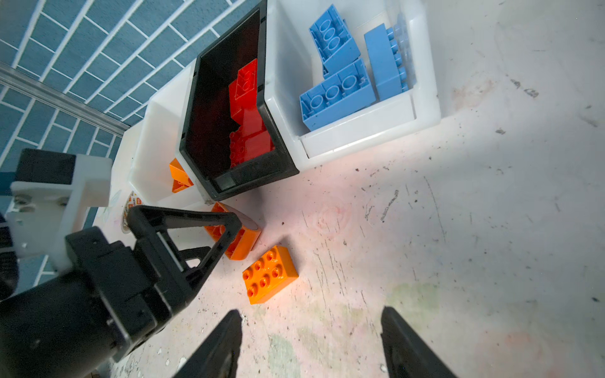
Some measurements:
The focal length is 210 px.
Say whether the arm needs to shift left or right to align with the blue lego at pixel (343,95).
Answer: Right.
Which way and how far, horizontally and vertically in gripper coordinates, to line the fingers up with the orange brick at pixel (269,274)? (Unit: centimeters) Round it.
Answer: 3 cm to the left and 6 cm down.
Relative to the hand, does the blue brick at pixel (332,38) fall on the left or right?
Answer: Right.
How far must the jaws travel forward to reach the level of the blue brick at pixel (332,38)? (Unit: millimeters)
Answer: 187 mm.
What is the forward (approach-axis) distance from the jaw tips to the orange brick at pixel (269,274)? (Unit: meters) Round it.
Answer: 0.09 m.
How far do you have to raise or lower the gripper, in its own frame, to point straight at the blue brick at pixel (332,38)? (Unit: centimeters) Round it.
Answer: 12 cm up.
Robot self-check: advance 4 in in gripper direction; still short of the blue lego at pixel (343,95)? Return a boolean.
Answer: True
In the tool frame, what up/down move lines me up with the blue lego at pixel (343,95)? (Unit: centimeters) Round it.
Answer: 8 cm up.
